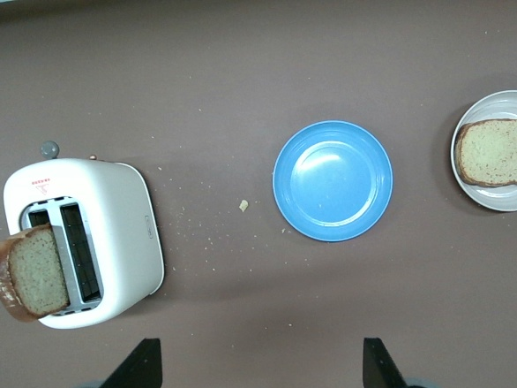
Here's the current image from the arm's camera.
<question>Viewing the camera frame correctly, on which side of the gripper is the toaster, right or left? Answer in JSON.</question>
<answer>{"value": "left"}</answer>
<question>Hand placement for shoving the toaster away from the gripper: right or left side of it, from the camera's view? Answer in JSON.</question>
<answer>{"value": "right"}</answer>
